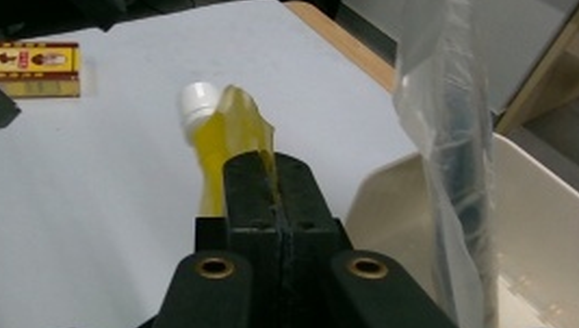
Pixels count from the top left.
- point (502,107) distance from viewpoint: 153.1 centimetres.
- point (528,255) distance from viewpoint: 36.6 centimetres.
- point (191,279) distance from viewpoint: 6.7 centimetres.
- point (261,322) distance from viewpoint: 8.1 centimetres.
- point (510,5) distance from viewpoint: 139.1 centimetres.
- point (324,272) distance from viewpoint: 7.6 centimetres.
